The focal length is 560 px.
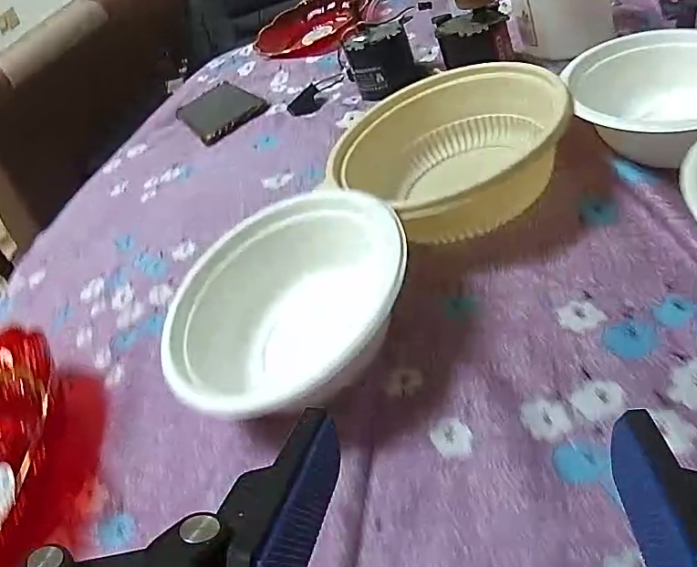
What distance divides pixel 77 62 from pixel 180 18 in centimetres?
44.9

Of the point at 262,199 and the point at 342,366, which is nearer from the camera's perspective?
the point at 342,366

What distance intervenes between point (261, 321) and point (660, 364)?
0.681ft

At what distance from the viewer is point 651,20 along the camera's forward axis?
0.422 metres

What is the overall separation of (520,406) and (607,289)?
0.242 ft

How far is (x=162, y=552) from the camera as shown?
75mm

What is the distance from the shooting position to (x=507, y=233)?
298 mm

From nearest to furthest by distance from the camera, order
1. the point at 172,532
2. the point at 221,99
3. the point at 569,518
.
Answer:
the point at 172,532 → the point at 569,518 → the point at 221,99

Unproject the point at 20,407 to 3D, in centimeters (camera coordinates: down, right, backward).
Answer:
(8.4, -23.3, -33.5)

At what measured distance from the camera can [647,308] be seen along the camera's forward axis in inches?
8.95

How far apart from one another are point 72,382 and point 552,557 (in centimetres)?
32.7

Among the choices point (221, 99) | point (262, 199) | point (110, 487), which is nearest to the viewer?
point (110, 487)

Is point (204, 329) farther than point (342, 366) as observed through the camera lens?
Yes

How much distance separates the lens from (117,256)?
0.461 metres

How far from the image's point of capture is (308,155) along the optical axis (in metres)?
0.453

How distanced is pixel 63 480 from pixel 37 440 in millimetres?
41

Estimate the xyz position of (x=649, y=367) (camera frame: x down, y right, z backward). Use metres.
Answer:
(0.036, 0.124, -0.207)

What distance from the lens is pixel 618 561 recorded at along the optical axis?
160 mm

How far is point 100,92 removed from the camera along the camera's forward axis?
1.527m

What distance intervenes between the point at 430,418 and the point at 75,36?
5.459ft

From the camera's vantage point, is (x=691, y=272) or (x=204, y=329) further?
(x=204, y=329)

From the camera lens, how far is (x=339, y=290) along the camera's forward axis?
0.290 meters

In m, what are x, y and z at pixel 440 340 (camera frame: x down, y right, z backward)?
(0.027, 0.043, -0.265)
